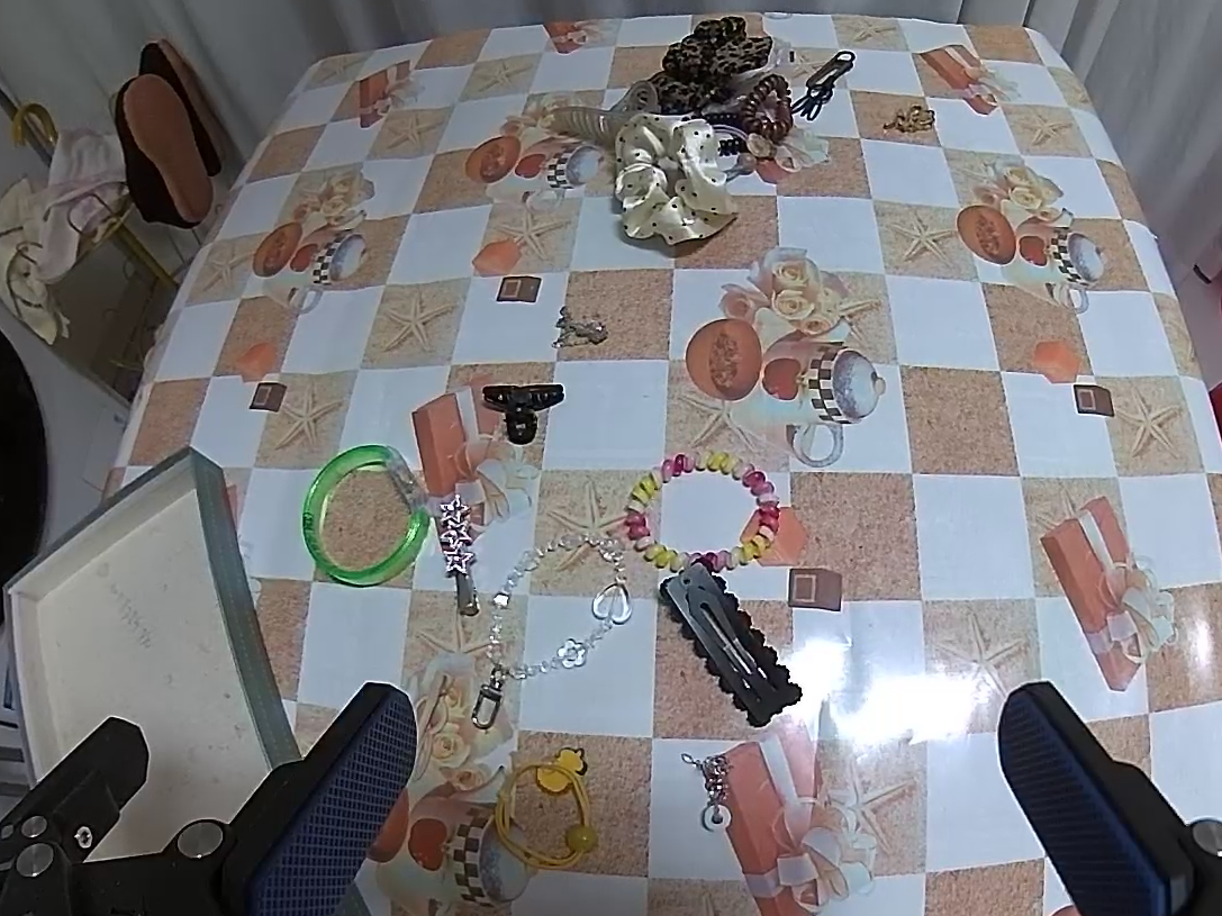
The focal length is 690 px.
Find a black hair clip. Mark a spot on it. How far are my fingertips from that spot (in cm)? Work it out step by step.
Where the fingertips would meet: pixel (710, 685), depth ≈ 12.9 cm
Black hair clip: pixel (713, 622), depth ≈ 31.4 cm
Forward = object depth - fingertip depth = 31.4 - 12.9 = 18.5 cm
Right of the fingertips ≈ 0.3 cm
Down from the fingertips ≈ 2.2 cm
Straight-line distance = sqrt(forward^2 + right^2 + down^2) = sqrt(18.5^2 + 0.3^2 + 2.2^2) = 18.6 cm
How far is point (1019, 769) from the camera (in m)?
0.100
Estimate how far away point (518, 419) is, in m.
0.352
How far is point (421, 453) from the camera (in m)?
0.357
